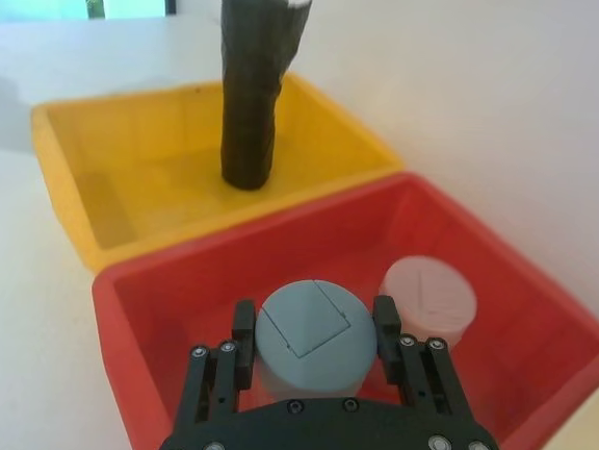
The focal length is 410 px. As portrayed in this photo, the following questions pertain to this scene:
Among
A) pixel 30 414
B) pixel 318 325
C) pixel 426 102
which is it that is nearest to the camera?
pixel 318 325

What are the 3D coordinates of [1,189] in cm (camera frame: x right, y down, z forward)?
(-24.1, -2.9, 32.5)

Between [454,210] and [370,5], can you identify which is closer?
[454,210]

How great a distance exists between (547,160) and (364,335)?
0.243m

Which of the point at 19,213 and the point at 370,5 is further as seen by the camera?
the point at 370,5

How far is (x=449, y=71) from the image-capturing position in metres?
0.354

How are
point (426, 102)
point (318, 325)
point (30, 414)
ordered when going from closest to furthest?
1. point (318, 325)
2. point (30, 414)
3. point (426, 102)

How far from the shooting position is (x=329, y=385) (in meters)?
0.149

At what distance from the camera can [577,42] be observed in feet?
0.886

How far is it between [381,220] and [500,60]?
0.511ft

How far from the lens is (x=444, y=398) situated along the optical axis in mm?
131

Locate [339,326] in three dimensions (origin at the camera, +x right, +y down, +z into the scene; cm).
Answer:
(1.6, 4.0, 16.1)

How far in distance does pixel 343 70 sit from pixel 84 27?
0.371 meters

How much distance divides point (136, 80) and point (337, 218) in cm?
33.7

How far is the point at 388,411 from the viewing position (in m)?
0.111

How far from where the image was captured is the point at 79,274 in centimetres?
28.3

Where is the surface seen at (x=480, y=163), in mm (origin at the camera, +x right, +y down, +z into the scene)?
(159, -54, 357)

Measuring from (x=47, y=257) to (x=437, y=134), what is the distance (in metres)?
0.342

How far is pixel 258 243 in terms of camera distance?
0.906 feet

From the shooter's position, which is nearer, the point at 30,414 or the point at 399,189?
the point at 30,414

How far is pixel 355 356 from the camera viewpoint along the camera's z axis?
0.508 feet

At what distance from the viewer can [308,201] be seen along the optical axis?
0.296 m

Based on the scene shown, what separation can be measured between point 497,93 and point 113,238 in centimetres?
33.2
